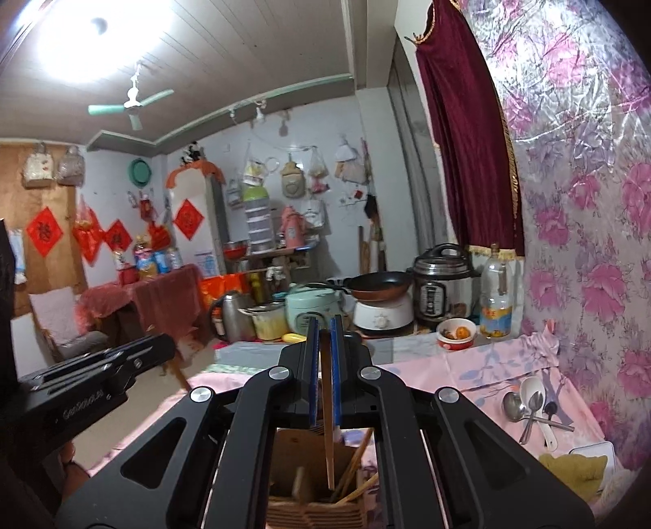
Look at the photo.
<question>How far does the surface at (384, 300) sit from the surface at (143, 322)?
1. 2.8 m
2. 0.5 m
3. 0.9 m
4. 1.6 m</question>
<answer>4. 1.6 m</answer>
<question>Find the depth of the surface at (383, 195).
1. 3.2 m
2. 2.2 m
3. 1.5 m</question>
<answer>2. 2.2 m</answer>
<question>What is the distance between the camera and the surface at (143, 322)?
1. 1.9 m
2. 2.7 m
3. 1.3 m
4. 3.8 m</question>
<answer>3. 1.3 m</answer>
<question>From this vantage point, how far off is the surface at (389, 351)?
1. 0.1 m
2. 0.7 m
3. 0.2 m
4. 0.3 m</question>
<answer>2. 0.7 m</answer>
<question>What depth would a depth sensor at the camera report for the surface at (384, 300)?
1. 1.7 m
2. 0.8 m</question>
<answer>2. 0.8 m</answer>
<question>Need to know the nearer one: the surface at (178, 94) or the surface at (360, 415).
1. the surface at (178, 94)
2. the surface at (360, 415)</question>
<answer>2. the surface at (360, 415)</answer>
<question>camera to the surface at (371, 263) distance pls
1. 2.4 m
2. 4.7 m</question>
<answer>1. 2.4 m</answer>
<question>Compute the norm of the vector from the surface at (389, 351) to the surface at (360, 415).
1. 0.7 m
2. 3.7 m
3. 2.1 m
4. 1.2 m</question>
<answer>1. 0.7 m</answer>
